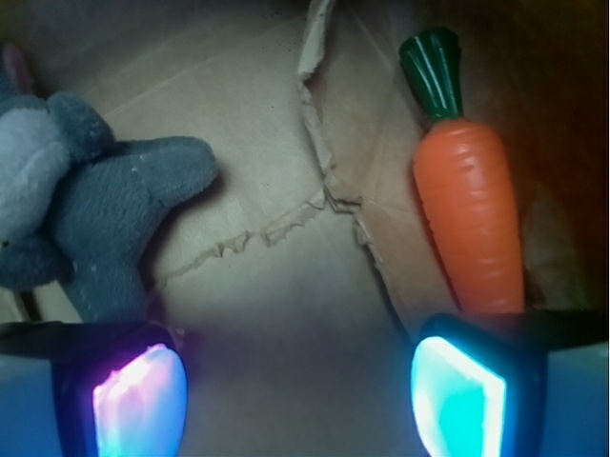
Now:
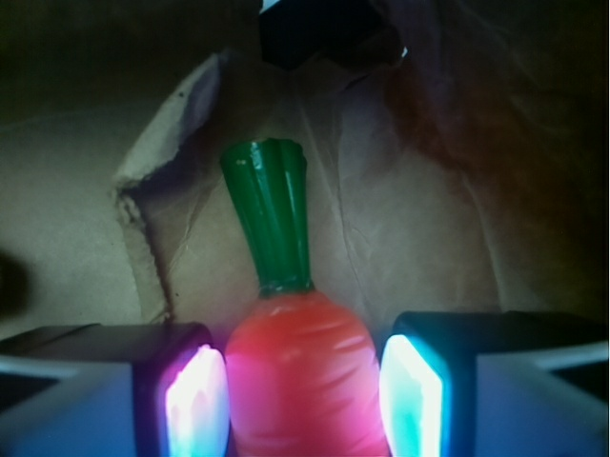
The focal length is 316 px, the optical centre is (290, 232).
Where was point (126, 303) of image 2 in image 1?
[295, 166]
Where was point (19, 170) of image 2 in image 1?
[197, 105]
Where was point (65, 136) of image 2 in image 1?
[216, 75]
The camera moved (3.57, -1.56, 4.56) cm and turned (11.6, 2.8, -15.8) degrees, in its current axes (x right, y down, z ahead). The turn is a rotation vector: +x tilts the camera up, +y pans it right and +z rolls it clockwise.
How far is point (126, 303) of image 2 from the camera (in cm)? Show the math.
In image 1: (295, 166)
Lens distortion: small
Corrected for the turn = (295, 166) rotated by (-11.6, -2.8, 15.8) degrees = (288, 232)
Disparity in x = 288 − 126 = 162 px
Pixels from centre = 288 − 290 = -2 px
Depth = (focal length × move right − pixels from centre × move ahead) / disparity = (316 × 3.57 − (-2) × 4.56) / 162 = (1128.12 − (-9.12)) / 162 = 1137.24 / 162 = 7.0 cm
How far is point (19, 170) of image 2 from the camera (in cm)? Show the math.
In image 1: (197, 105)
Lens distortion: too large to triangulate
Depth by eye ≈ 6.8 cm
